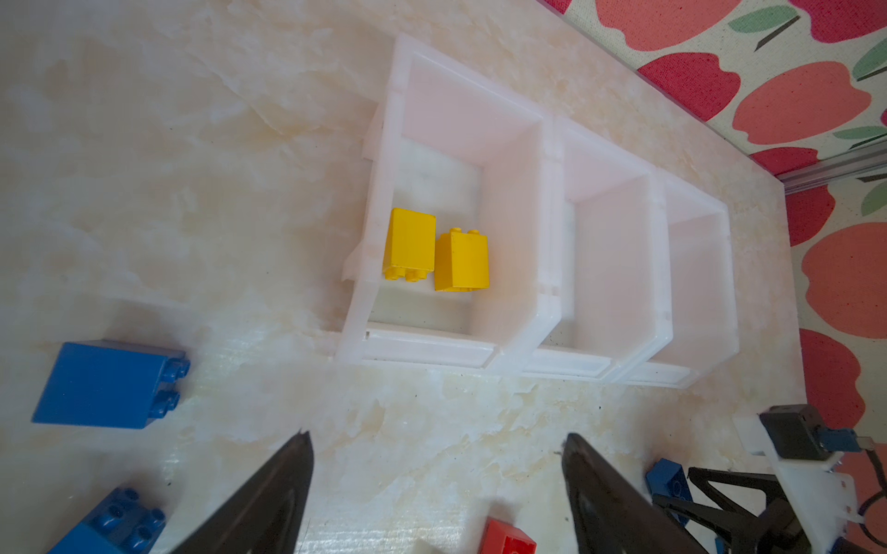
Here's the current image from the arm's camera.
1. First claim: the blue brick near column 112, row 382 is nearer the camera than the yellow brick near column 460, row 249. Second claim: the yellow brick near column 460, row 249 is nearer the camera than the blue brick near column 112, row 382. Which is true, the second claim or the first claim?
the first claim
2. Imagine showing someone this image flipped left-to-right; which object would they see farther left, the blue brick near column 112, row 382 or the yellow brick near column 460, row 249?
the yellow brick
